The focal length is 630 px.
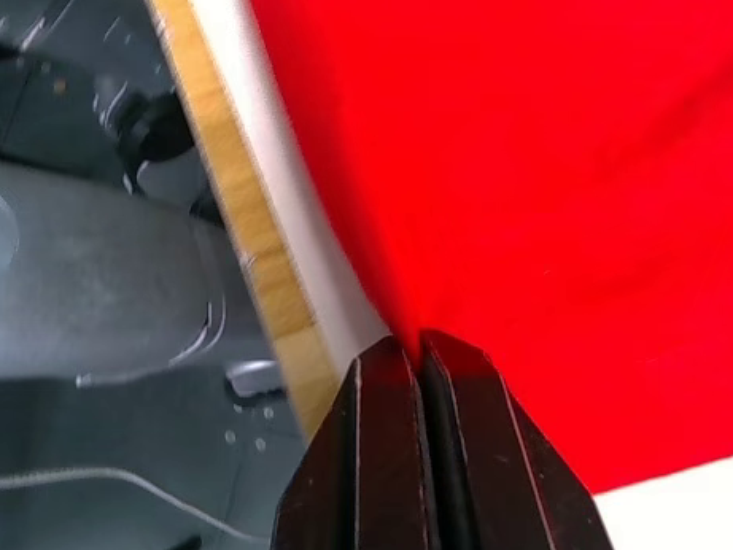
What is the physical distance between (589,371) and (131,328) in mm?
269

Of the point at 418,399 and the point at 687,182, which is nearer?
the point at 418,399

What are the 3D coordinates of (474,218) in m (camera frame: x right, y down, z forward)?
(0.021, -0.011, 0.118)

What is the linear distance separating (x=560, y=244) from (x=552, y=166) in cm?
1.6

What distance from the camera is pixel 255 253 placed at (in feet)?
0.402

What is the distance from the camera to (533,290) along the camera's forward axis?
112 mm

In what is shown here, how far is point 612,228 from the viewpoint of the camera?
4.43 inches

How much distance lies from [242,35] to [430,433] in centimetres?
11.5

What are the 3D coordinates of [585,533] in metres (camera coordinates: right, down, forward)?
(0.021, 0.025, 0.060)

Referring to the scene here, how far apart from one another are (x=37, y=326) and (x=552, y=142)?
25.0 cm

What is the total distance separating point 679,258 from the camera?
0.110m

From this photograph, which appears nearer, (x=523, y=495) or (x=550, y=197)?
(x=523, y=495)

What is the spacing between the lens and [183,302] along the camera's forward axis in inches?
13.76

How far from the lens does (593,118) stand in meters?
0.122

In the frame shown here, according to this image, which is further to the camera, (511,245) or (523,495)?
(511,245)

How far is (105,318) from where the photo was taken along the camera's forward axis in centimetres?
30.7

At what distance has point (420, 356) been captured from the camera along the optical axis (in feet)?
0.278

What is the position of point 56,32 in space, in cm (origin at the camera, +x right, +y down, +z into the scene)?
(-22.1, -17.3, 44.9)

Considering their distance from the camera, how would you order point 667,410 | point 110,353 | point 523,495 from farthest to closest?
point 110,353
point 667,410
point 523,495

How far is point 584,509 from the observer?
0.062 metres

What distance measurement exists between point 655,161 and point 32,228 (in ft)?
0.859

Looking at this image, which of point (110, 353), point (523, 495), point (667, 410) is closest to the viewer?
point (523, 495)

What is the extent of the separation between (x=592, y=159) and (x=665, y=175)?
0.044 feet
